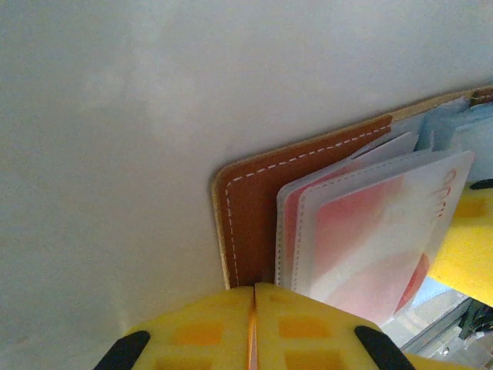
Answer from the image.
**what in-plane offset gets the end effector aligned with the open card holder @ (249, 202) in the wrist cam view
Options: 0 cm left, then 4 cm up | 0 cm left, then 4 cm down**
0 cm left, then 4 cm up

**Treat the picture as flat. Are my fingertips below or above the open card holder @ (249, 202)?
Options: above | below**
below

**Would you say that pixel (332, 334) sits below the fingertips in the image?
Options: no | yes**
yes

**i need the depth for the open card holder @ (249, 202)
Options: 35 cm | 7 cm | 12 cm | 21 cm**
7 cm

